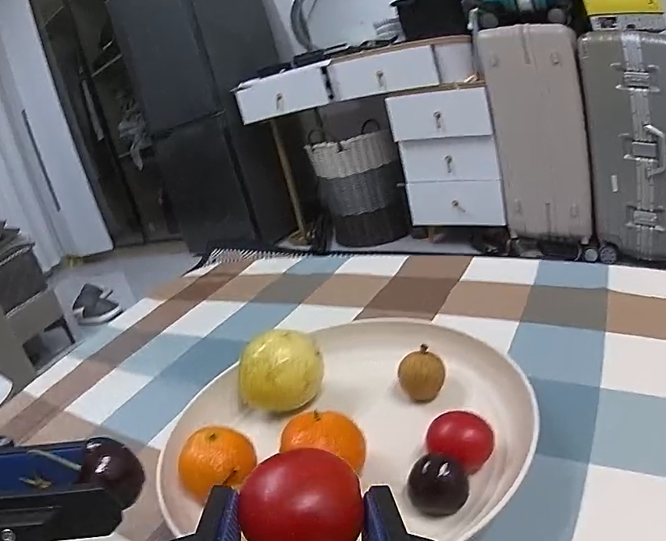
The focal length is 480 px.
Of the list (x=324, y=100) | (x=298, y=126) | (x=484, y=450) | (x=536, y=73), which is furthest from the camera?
(x=298, y=126)

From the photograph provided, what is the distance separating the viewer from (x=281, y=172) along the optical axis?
9.776 feet

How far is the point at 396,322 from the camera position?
37.9cm

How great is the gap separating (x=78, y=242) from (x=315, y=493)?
448.9 cm

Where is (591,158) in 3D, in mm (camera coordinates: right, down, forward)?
(1143, -561, 1893)

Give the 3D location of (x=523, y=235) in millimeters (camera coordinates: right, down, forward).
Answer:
(905, -201, 2174)

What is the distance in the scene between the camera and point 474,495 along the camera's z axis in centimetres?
23.4

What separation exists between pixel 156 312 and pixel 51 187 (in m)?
3.994

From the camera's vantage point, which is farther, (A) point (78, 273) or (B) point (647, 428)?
(A) point (78, 273)

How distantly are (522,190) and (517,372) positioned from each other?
6.619 feet

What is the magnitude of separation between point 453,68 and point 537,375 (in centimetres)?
212.1

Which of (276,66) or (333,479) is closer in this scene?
(333,479)

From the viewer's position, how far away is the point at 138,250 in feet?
12.871

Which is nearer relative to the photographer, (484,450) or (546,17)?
(484,450)

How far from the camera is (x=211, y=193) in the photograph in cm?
293.1

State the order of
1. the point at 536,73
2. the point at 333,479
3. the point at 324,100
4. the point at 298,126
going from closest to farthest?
1. the point at 333,479
2. the point at 536,73
3. the point at 324,100
4. the point at 298,126

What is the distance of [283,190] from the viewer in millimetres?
3005

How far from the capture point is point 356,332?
387 mm

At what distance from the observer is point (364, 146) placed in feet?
8.076

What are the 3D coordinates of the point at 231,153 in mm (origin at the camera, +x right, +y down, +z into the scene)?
(-575, -705, 2723)

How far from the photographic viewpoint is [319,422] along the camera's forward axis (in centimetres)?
26.0

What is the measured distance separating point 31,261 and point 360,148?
174.3 centimetres

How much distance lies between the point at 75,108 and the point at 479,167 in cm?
315.8
